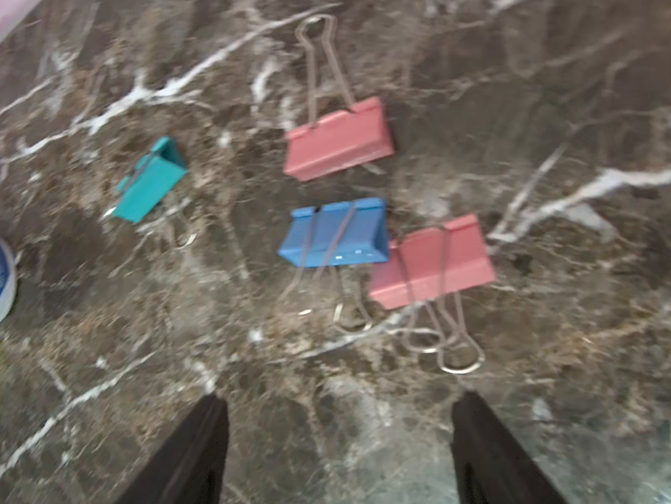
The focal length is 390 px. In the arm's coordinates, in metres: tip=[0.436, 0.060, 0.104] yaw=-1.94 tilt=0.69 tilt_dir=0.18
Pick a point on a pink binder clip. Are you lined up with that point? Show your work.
Pink binder clip: at (347, 139)
Where the gripper would land if lowered straight down: (417, 336)
Error right in the picture ~ -0.027 m
Error up in the picture ~ 0.086 m
Picture right, in the arm's axes = (cos(yaw), sin(yaw)) = (cos(-1.94), sin(-1.94)) = (-0.361, -0.933)
Picture up, in the arm's axes = (-sin(yaw), cos(yaw)) = (0.933, -0.361)
Move = error right * picture right + error up * picture up = -0.027 * (-0.361, -0.933) + 0.086 * (0.933, -0.361) = (0.090, -0.006) m
Target = tip + move = (0.436, 0.060) + (0.090, -0.006) = (0.526, 0.054) m
Length of the move = sqrt(0.090**2 + (-0.006)**2) = 0.090 m
Lined up (within 0.02 m)? 0.090 >= 0.02, so no
